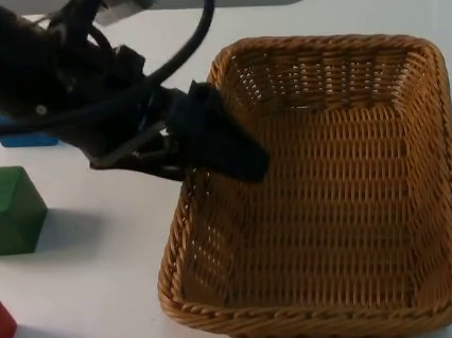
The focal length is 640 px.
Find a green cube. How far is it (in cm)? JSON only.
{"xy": [15, 209], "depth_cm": 48.7}
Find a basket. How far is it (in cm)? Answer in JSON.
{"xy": [347, 249], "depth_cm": 49.1}
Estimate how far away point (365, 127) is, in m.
0.582
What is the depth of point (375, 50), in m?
0.564
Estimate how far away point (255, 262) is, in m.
0.487
